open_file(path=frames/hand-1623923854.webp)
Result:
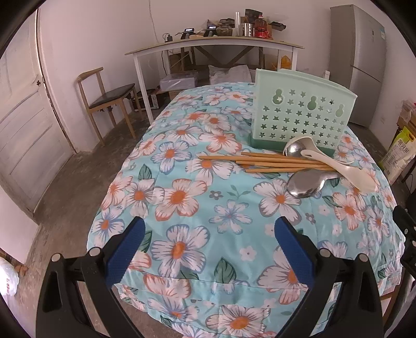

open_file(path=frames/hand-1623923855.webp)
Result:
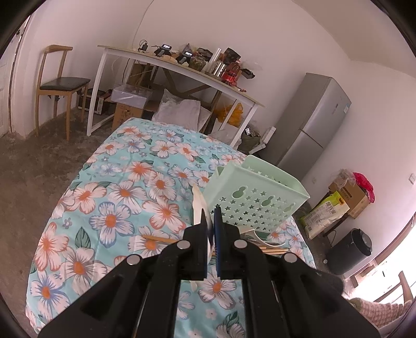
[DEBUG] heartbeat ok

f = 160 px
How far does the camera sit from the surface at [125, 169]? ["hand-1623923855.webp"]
It's roughly 27.5 cm from the lens.

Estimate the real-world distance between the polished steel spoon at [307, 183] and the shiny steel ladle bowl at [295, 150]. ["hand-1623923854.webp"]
Close to 6.3 cm.

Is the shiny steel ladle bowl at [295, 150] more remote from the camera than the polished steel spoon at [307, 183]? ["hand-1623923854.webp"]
yes

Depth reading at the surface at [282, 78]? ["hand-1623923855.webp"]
It's about 178.3 cm away.

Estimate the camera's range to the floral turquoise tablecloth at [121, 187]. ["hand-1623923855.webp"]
Roughly 22.8 cm from the viewpoint.

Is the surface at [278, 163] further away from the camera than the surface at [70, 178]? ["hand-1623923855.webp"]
yes

